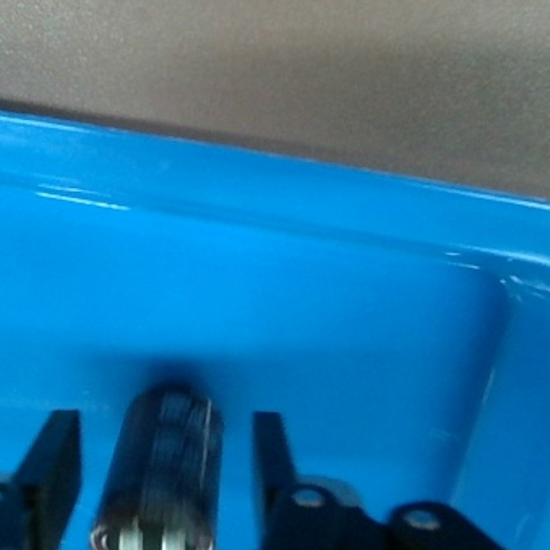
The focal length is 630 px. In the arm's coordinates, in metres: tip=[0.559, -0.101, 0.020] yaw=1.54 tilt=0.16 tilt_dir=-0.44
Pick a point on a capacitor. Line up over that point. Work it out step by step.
Capacitor: pixel (161, 489)
Spot straight below the gripper: (163, 468)
Error right in the picture ~ 0.002 m
Error up in the picture ~ 0.006 m, after correcting for the viewing angle (in raw pixels, the point is below the landing spot)
Picture right, in the arm's axes = (cos(yaw), sin(yaw)) = (cos(1.54), sin(1.54)) = (0.031, 1.000)
Picture up, in the arm's axes = (-sin(yaw), cos(yaw)) = (-1.000, 0.031)
Move = error right * picture right + error up * picture up = 0.002 * (0.031, 1.000) + 0.006 * (-1.000, 0.031) = (-0.006, 0.002) m
Goal = tip + move = (0.559, -0.101) + (-0.006, 0.002) = (0.553, -0.099) m
Length of the move = sqrt((-0.006)**2 + 0.002**2) = 0.006 m
Lined up already (within 0.02 m)? 0.006 < 0.02, so yes
